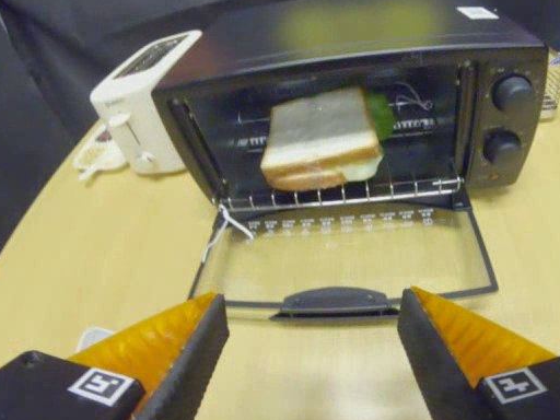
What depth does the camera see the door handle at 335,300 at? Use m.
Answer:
0.274 m
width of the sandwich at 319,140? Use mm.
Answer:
98 mm
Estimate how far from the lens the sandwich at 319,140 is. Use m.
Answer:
0.292 m
